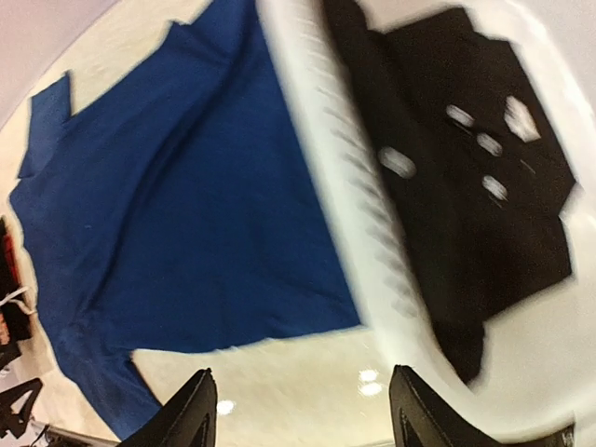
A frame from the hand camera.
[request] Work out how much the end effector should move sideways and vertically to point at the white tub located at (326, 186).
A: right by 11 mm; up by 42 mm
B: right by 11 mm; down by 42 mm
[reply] A
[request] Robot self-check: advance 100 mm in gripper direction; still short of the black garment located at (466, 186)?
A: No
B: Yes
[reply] B
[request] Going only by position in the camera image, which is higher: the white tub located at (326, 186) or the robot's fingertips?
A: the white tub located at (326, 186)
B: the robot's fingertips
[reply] A
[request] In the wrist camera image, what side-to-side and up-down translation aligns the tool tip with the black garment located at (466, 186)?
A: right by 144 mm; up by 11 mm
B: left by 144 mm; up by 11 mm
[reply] A
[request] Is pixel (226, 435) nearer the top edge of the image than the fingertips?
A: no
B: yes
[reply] A
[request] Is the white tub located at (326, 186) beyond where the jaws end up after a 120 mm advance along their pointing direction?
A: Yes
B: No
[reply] B
